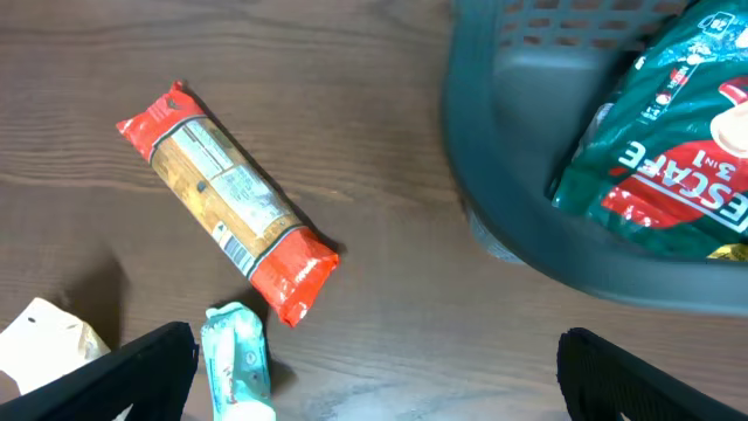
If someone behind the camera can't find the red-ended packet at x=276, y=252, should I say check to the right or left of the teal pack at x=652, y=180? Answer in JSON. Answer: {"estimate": "left"}
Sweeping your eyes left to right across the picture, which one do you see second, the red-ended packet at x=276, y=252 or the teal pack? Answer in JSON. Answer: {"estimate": "the teal pack"}
